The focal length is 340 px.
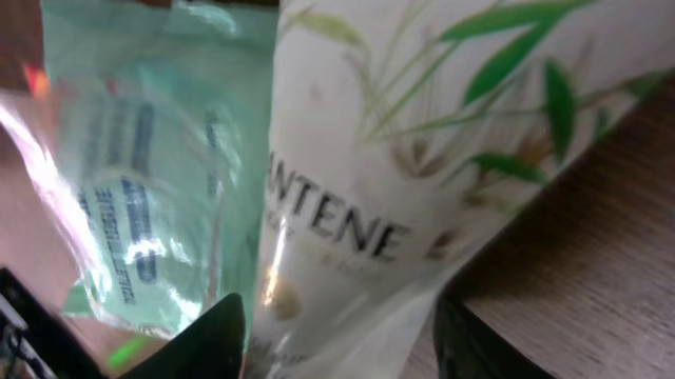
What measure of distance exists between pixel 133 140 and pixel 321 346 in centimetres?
8.2

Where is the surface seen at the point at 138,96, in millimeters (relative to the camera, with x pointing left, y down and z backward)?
(58, -28, -101)

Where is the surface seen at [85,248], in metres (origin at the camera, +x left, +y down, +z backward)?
(0.083, 0.020, -0.114)

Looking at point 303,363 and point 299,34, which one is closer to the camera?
point 299,34

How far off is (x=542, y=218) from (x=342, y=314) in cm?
5.2

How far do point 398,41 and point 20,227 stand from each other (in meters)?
0.410

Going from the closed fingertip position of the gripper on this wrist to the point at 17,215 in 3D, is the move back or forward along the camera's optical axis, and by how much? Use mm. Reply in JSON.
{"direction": "forward", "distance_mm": 219}

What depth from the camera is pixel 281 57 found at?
6.8 centimetres

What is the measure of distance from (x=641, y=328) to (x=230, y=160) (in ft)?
0.347

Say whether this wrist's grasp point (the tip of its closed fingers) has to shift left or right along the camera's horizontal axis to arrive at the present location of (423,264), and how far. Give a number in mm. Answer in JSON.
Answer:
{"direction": "right", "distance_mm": 21}

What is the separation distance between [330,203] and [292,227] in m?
0.011

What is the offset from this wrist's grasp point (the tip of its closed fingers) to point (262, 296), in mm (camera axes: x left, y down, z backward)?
(18, -8, 11)

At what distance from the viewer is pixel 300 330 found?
8.5 cm

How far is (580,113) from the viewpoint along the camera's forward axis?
0.209 feet

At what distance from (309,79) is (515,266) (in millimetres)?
67

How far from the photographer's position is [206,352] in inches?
2.76

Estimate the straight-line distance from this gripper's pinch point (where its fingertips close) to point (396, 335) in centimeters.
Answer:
2.1

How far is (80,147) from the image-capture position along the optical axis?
10.9 centimetres

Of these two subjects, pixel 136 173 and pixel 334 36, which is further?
pixel 136 173

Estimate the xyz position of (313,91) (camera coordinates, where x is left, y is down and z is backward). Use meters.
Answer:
(0.004, -0.019, -0.066)

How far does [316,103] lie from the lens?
0.067 metres

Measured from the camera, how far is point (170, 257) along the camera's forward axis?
10.7cm

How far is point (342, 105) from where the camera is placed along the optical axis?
65mm

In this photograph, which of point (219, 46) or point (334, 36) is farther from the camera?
point (219, 46)

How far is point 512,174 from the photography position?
69mm
